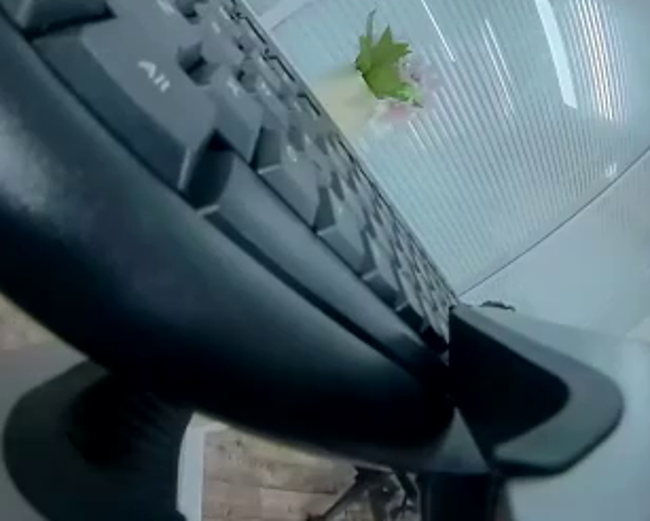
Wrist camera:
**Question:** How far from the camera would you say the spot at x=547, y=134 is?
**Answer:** 30 inches

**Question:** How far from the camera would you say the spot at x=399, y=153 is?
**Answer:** 29 inches

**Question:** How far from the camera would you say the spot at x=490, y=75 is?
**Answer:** 24 inches

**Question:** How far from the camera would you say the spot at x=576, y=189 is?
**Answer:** 37 inches

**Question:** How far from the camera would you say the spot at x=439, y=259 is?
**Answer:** 40 inches

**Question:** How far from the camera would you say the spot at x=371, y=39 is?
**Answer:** 14 inches

